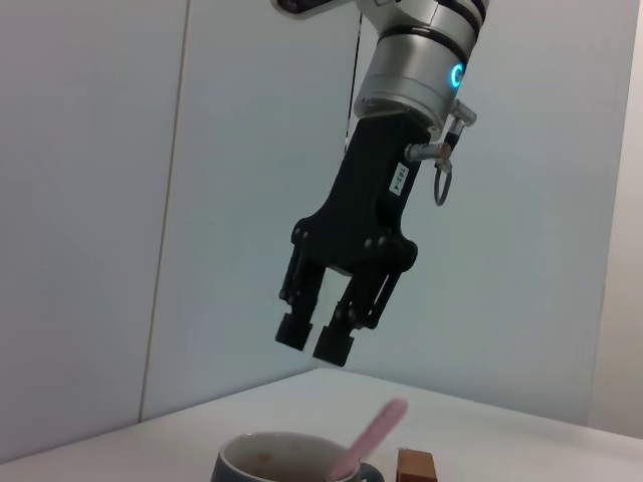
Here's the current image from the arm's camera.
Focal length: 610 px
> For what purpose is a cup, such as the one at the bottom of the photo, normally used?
A cup is normally used for holding and drinking beverages.
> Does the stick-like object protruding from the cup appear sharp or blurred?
Somewhat blurred.
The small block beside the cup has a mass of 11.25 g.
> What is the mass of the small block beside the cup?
The small block beside the cup has a mass of 11.25 g.
> Which lies at the greater depth: the point at [270, 98] or the cup at [286, 459]? Tell me briefly.
The point at [270, 98], it's more distant.
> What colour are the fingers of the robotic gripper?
The fingers of the robotic gripper are black.
> please estimate depth for the point at [335, 400]
Report lengths in m. Tell me briefly.
The depth is 0.799 m.
> What distance is the point at [628, 221] from the camera at, in m? Tell me briefly.
That's 1.656 m.
